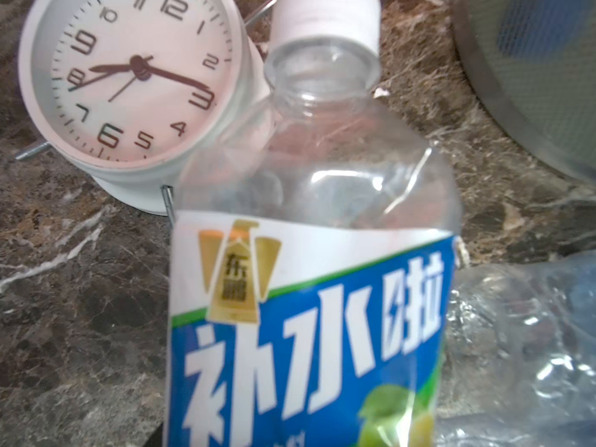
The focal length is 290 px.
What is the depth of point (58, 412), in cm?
16.6
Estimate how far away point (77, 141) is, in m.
0.128
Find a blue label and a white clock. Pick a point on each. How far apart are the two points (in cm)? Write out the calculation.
Blue label: at (243, 445), depth ≈ 5.2 cm
White clock: at (140, 72), depth ≈ 13.5 cm
Gap across the image ≈ 12.4 cm
Depth gap = 13.5 - 5.2 = 8.3 cm
Distance = sqrt(gap across the image^2 + depth gap^2) = sqrt(12.4^2 + 8.3^2) = 14.9 cm
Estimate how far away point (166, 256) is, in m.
0.171
